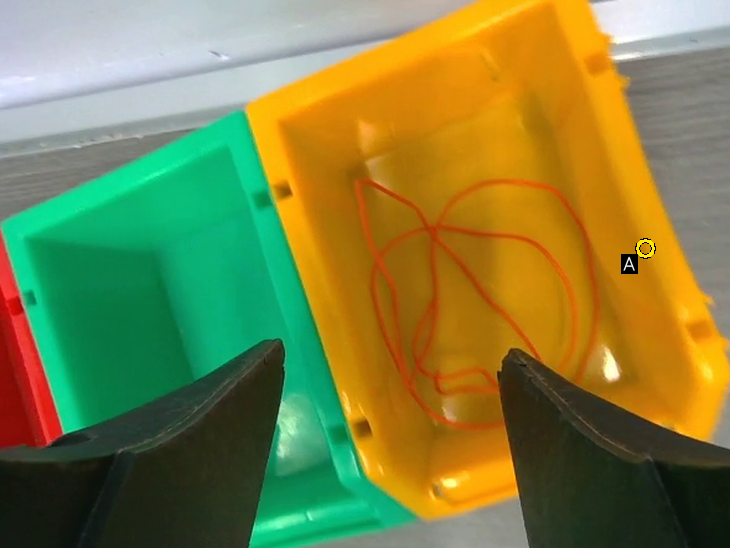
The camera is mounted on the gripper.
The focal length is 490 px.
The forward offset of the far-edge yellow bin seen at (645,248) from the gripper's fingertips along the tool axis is 3.4 centimetres.
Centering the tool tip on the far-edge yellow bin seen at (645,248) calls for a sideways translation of 8.5 centimetres right.
